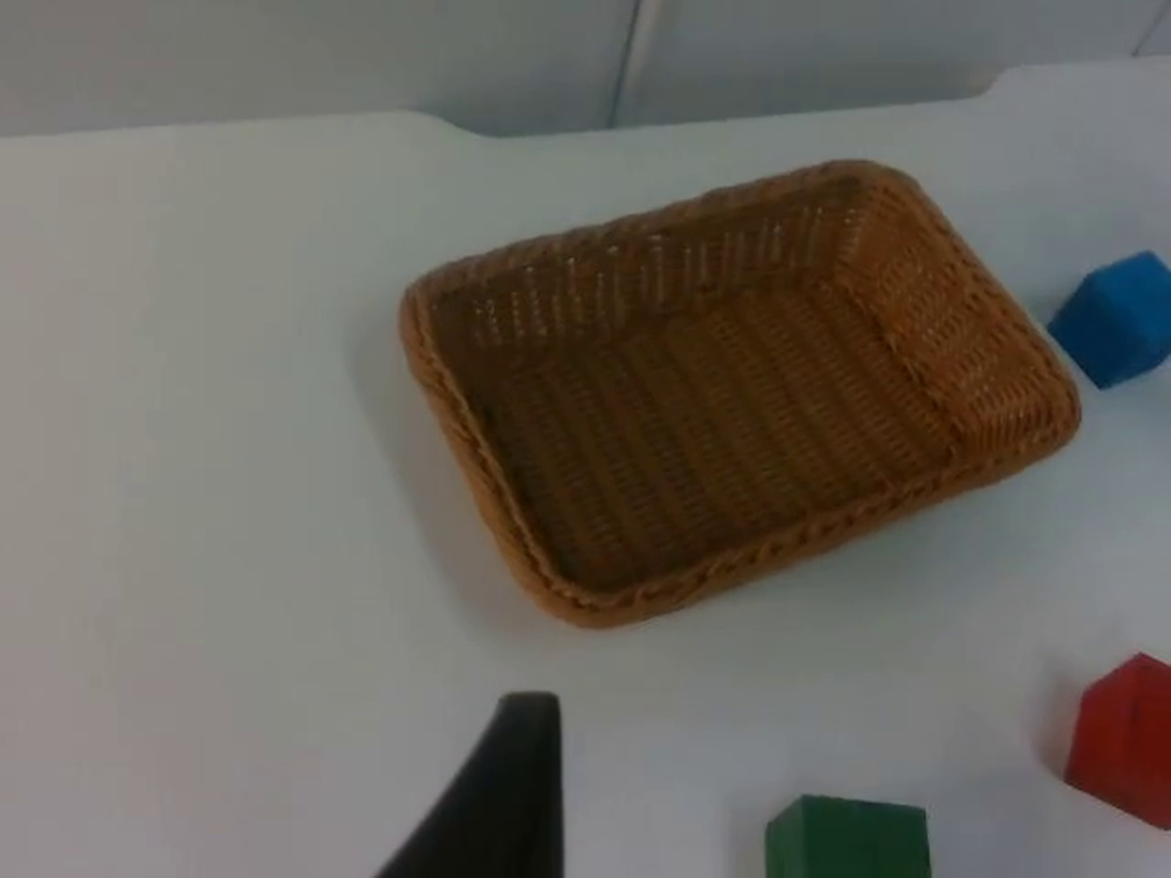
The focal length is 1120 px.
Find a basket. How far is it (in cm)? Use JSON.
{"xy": [732, 392], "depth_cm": 57.7}
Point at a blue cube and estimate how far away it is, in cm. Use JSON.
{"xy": [1120, 321], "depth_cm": 60.8}
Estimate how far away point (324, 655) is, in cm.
47.9
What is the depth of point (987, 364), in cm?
56.9
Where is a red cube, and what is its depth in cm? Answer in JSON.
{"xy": [1126, 738], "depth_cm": 46.9}
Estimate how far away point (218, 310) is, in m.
0.56
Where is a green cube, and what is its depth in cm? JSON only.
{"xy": [846, 840], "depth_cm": 42.4}
